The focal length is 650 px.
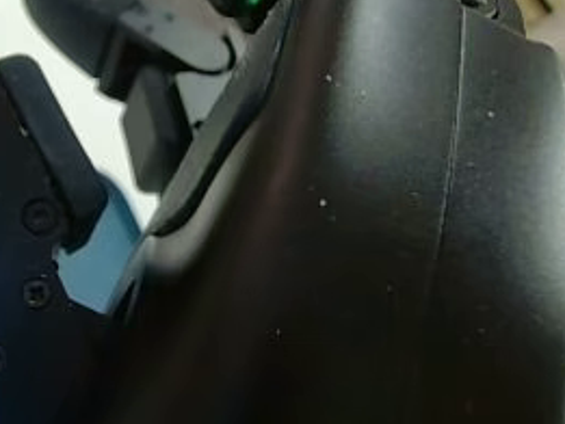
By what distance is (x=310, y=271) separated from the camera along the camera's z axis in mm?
62

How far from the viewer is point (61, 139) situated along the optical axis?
77mm

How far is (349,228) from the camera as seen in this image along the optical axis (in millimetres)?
64

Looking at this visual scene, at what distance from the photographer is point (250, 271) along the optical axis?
61mm

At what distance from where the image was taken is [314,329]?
0.060 meters

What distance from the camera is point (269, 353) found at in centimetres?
5.9

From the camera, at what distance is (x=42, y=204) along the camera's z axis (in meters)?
0.072
